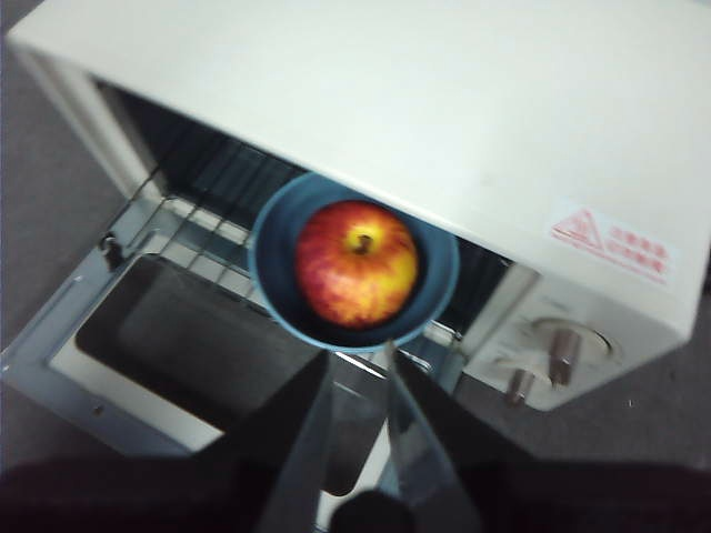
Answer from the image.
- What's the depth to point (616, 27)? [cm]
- It's about 26.6 centimetres away.
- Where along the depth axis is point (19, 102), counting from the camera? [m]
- Estimated at 0.487 metres.
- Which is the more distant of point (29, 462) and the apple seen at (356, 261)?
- I think point (29, 462).
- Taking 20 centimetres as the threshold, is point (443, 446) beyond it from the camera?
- no
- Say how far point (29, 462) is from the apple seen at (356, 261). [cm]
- That's roughly 28.7 centimetres.
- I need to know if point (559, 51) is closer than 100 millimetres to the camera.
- no
